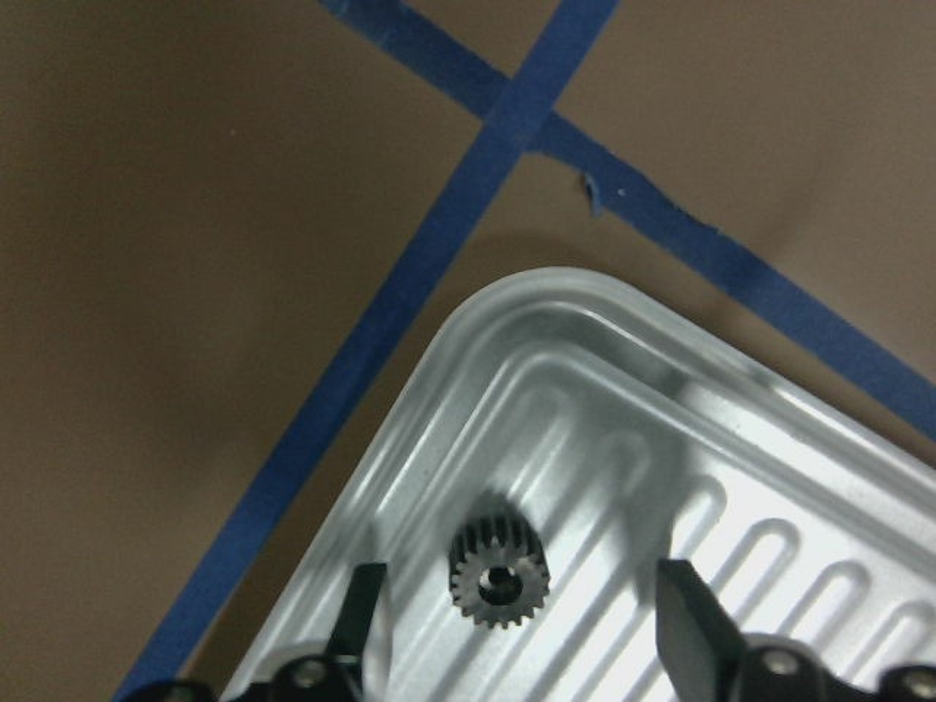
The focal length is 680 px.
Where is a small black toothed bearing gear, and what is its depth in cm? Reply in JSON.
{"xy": [499, 574], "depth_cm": 14.6}
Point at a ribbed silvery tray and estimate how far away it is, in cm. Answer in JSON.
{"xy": [641, 442], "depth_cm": 15.0}
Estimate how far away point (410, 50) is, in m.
0.14
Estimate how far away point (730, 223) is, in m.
0.14
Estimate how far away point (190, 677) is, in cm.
16.4
